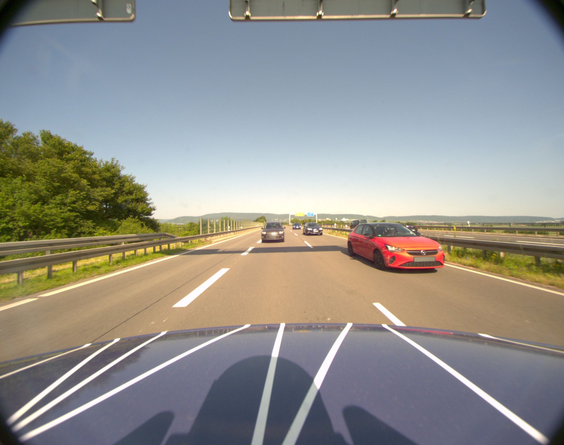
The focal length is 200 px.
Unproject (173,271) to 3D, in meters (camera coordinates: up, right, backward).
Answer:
(-1.71, -3.98, -7.19)

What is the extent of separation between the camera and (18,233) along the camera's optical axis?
11255mm

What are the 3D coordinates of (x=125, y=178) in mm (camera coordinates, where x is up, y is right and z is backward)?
(4774, -16474, -20691)

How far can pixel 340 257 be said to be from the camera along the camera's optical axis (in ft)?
29.2

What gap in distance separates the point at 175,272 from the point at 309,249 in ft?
23.7

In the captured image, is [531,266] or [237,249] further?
[237,249]

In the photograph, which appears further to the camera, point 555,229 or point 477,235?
point 477,235

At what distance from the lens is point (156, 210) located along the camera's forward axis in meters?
23.2

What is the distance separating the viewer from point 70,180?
40.2ft

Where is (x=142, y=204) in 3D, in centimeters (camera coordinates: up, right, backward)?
(207, -1428, -2016)

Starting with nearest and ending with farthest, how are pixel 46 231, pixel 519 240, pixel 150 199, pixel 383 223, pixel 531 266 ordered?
pixel 531 266, pixel 46 231, pixel 519 240, pixel 150 199, pixel 383 223

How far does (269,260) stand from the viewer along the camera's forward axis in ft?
28.5

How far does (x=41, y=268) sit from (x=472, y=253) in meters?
13.7

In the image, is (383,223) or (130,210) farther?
(383,223)

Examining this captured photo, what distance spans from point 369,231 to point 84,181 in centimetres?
1810

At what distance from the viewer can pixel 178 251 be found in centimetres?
1206

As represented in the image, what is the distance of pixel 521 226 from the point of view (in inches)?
720

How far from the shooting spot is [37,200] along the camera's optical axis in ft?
36.4

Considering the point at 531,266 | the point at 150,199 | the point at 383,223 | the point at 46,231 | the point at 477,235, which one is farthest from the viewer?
the point at 383,223

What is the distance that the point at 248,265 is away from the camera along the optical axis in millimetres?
7776

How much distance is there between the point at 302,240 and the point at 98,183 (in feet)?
58.4

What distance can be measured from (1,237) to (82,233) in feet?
10.2

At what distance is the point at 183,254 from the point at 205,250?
1725 millimetres
